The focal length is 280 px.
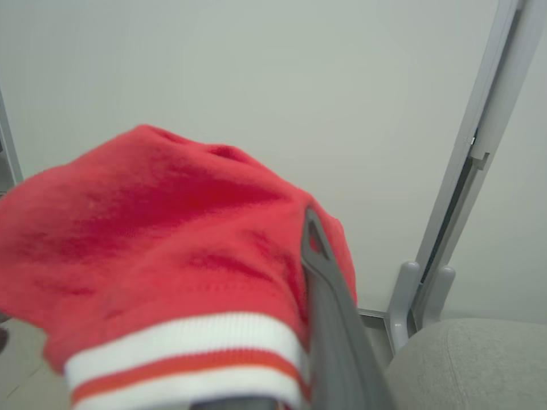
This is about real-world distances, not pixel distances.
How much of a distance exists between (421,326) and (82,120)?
2.980ft

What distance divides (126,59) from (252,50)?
25.2 centimetres

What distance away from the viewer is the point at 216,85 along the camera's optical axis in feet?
1.762

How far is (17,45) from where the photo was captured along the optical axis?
1.919 ft

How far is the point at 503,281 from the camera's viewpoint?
58.3 centimetres

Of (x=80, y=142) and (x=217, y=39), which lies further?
(x=80, y=142)

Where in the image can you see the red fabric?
(161, 227)

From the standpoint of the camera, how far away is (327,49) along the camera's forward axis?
47.2 centimetres

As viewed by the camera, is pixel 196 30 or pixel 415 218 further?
pixel 415 218

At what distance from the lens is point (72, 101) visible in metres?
0.612

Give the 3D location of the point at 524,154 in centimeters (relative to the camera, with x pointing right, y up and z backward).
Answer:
(46.4, 9.4, -46.9)

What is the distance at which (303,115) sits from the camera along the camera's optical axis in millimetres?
527

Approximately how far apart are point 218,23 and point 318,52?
18.4 cm

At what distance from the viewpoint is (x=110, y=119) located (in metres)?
0.611

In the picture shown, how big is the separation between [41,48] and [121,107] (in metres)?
0.197

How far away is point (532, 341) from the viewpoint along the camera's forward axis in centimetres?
28.9

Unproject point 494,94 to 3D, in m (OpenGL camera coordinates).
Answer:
(0.383, 0.194, -0.444)
